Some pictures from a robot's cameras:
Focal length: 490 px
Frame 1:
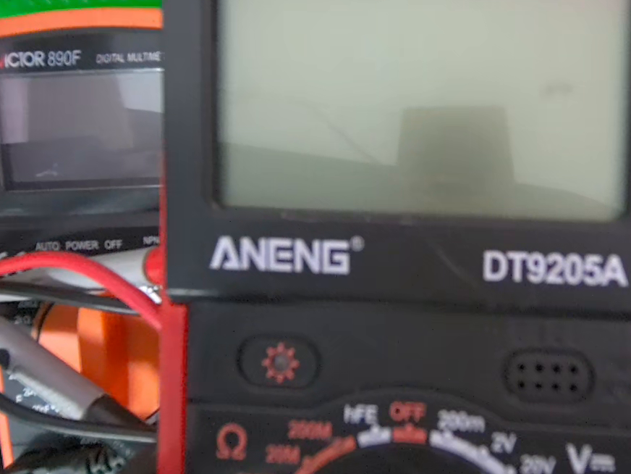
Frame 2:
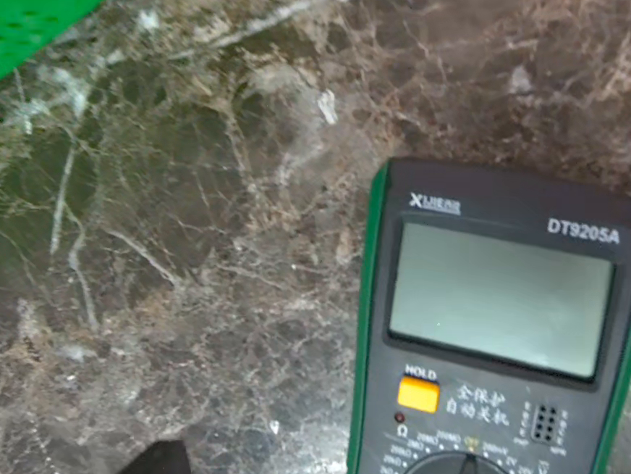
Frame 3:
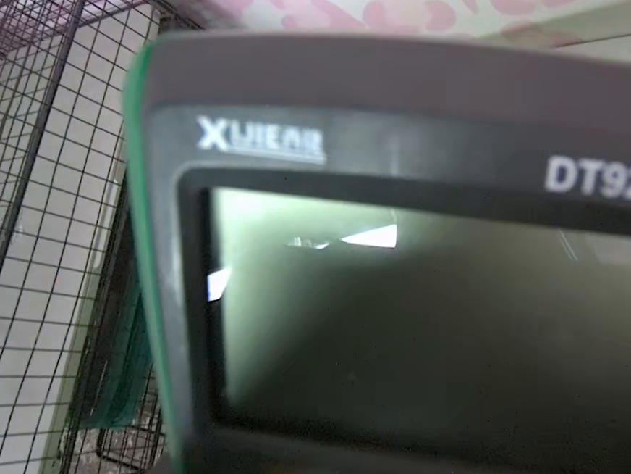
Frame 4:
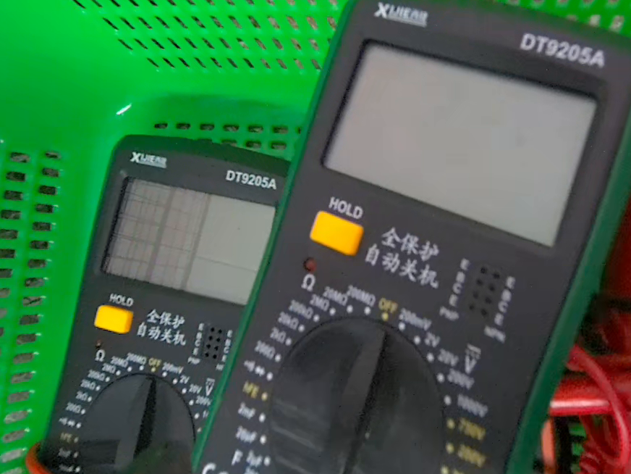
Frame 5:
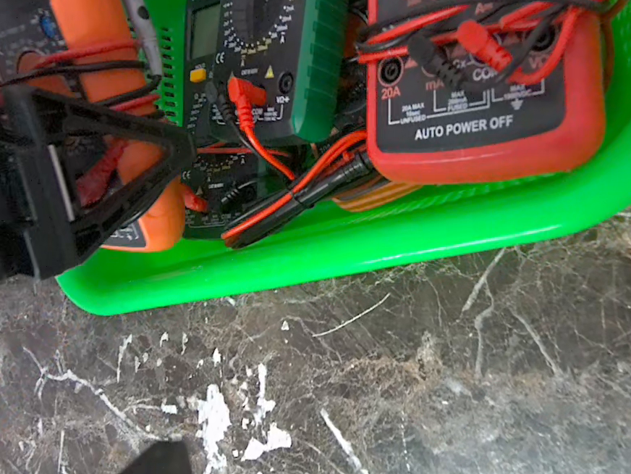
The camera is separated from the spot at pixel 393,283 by 30 cm.
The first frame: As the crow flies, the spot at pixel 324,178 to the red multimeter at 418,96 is 2 cm.
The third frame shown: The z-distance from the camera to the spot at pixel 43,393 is 33 cm.
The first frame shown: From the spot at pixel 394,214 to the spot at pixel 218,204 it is 3 cm.
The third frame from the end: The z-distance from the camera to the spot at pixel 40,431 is 33 cm.
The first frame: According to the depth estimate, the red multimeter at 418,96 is 7 cm from the camera.
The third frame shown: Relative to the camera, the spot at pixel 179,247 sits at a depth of 6 cm.
